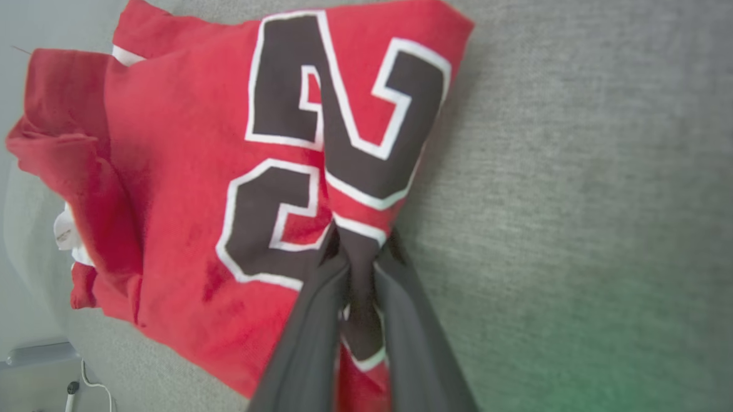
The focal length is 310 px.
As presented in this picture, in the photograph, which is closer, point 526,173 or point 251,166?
point 526,173

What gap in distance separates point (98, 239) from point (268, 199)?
91 millimetres

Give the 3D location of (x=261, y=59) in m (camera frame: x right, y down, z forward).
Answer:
(-0.037, -0.051, 0.105)

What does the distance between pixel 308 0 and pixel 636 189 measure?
13.5 cm

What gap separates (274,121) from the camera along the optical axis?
0.10 metres

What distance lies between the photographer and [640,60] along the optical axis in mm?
75

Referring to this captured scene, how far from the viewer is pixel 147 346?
15.9cm

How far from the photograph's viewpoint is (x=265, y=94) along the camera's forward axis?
0.11m

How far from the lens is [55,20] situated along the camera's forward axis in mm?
296

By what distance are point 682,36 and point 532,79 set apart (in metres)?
0.04

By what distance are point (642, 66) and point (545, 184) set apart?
1.45 inches

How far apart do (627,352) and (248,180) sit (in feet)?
0.38

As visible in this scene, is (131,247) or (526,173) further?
(131,247)

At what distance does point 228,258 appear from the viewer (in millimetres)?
109

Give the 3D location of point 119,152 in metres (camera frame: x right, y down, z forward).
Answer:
(-0.120, -0.026, 0.143)

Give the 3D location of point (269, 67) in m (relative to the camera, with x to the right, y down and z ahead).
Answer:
(-0.033, -0.048, 0.104)

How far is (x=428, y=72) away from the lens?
0.259 feet

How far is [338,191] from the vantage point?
85 millimetres

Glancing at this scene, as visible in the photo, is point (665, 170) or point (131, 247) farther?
point (131, 247)

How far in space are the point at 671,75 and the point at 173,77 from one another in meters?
0.17

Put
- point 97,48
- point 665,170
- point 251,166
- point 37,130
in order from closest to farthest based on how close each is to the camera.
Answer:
1. point 665,170
2. point 251,166
3. point 37,130
4. point 97,48

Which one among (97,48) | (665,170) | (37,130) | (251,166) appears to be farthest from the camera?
(97,48)

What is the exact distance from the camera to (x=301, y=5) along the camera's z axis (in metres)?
0.13
